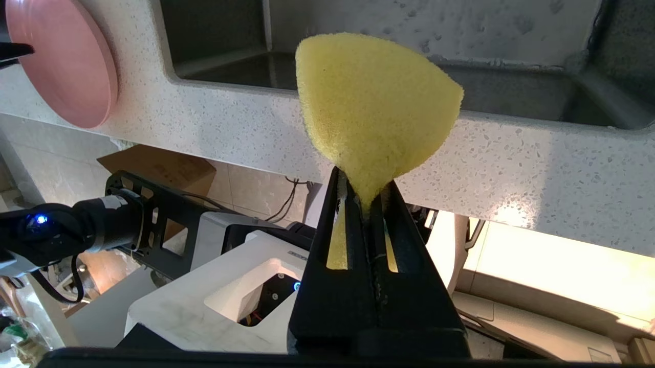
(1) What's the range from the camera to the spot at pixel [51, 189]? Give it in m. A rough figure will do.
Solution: 2.41
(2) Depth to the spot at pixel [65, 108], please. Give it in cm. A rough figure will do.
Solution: 51
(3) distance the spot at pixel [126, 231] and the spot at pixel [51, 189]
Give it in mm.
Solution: 2526
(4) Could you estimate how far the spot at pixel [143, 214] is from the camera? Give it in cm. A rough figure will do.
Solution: 56
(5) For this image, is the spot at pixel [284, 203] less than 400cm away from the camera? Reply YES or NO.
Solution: YES.
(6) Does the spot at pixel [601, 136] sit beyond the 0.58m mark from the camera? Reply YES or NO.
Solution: NO.
